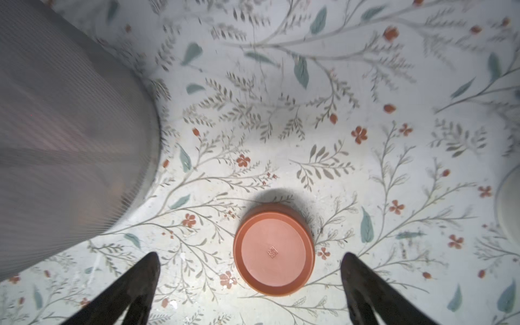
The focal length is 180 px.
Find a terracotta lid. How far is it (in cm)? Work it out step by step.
Pixel: (273, 247)
Edge pixels: (233, 249), (313, 249)
Size in pixels = 313 - 233 = 80 px
Actual size ~ 8.0 cm
Depth = focal length * actual size / size in pixels = 180 * 8.0 / 80 = 18.0 cm
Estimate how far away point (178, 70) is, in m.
0.22
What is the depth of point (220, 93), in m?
0.21
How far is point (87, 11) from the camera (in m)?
0.23
